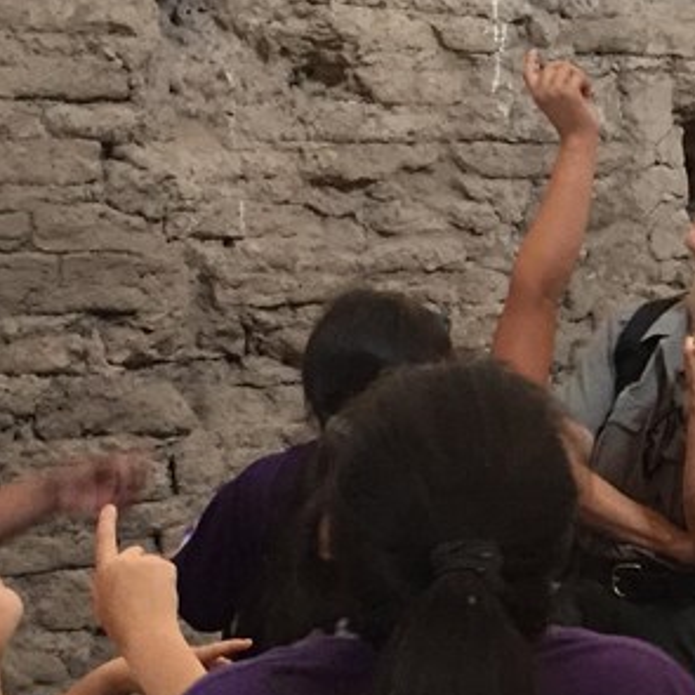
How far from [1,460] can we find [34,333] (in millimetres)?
252

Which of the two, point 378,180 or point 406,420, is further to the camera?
point 378,180

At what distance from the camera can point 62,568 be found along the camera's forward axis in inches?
134

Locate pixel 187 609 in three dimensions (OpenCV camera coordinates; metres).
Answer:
(-0.24, 0.39, 2.61)

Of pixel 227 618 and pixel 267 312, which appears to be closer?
pixel 227 618

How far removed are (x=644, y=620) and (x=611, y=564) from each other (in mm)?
118

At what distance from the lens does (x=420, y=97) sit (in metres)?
3.80

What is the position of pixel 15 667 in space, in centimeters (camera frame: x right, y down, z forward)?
(-63, 61, 334)

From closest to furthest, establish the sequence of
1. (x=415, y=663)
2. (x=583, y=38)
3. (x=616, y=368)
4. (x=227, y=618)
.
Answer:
(x=415, y=663)
(x=227, y=618)
(x=616, y=368)
(x=583, y=38)

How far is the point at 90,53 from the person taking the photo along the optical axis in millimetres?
3417

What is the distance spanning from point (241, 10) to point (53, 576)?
1.22 m

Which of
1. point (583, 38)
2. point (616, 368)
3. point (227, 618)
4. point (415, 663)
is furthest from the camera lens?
point (583, 38)

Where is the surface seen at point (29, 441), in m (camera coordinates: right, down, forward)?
(-0.61, 0.18, 3.38)

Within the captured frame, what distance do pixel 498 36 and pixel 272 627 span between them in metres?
2.02

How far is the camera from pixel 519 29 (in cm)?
392

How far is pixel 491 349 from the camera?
3.68 m

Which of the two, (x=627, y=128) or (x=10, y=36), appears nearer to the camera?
(x=10, y=36)

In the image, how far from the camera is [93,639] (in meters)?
3.42

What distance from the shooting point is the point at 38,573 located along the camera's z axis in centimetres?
337

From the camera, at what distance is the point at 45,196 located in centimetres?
338

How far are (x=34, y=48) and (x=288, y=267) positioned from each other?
2.27 ft

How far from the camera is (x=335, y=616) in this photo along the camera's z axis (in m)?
1.52

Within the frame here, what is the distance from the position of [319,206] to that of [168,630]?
6.22 ft
